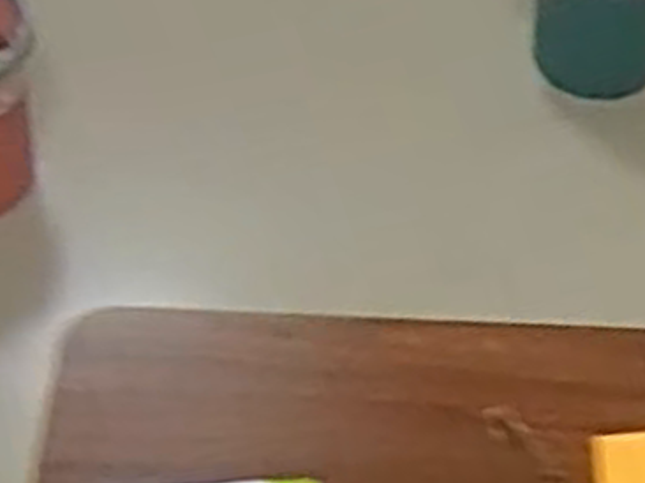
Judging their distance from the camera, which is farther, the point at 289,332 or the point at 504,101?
the point at 504,101

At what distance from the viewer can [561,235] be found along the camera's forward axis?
2.227 metres

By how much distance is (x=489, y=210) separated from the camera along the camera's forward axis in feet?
7.347

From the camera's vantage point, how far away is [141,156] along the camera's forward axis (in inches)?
95.62

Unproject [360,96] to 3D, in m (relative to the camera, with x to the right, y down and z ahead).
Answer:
(0.060, -0.228, 2.204)

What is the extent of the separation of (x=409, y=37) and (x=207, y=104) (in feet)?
1.380

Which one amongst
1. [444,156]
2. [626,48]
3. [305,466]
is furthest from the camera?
[444,156]

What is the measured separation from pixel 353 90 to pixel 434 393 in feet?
4.342

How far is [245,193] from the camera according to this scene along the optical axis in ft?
7.789

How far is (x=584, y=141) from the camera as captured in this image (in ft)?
6.918

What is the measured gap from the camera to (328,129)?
2.262 meters

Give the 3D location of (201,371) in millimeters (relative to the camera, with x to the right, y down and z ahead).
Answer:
(-81, 87, 932)

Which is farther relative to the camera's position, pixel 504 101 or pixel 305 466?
pixel 504 101

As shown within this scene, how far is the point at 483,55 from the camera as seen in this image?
2.060m

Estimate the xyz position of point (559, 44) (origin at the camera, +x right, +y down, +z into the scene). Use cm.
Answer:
(33.5, -27.7, 197.8)

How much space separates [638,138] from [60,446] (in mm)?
1360

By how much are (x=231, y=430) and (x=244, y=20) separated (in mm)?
1423

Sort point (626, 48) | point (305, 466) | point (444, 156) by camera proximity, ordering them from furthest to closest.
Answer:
1. point (444, 156)
2. point (626, 48)
3. point (305, 466)

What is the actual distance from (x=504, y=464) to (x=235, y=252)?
154.5 centimetres

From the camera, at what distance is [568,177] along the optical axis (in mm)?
2156

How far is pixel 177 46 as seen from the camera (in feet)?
7.678

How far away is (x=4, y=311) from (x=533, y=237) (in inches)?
35.12
